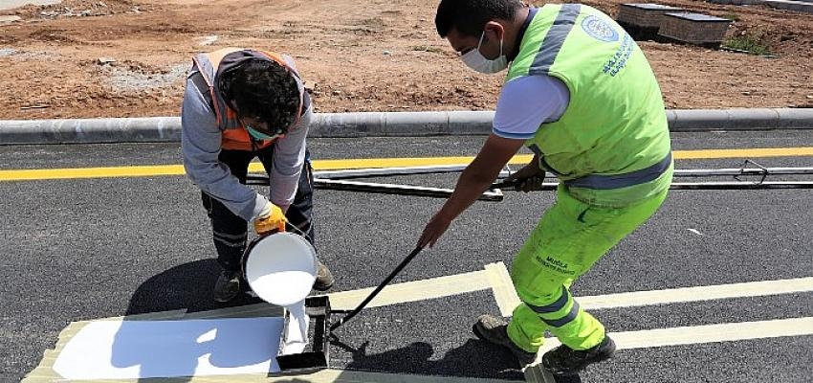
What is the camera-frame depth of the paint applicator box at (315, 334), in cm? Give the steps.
Edges: (310, 296), (305, 372)
True size across the view ≈ 34.5 cm
Apparent size = √((310 − 305)² + (372 − 296)²) = 76 px
Focal length ≈ 560 px
Depth = focal length × true size / apparent size = 560 × 34.5 / 76 = 254.2 cm
